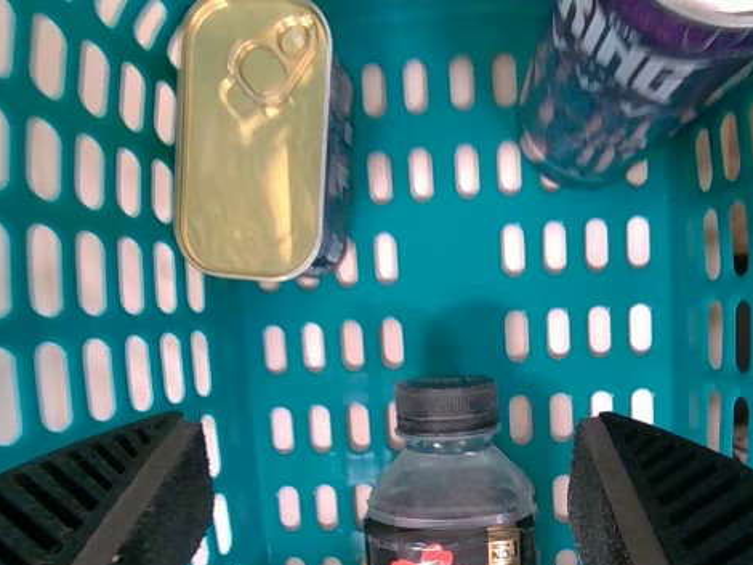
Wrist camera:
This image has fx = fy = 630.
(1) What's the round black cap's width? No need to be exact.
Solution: roughly 0.02 metres
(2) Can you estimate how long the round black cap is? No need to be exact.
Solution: roughly 0.04 metres
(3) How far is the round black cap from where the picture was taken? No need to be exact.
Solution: roughly 0.23 metres
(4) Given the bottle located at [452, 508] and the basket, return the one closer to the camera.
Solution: the bottle
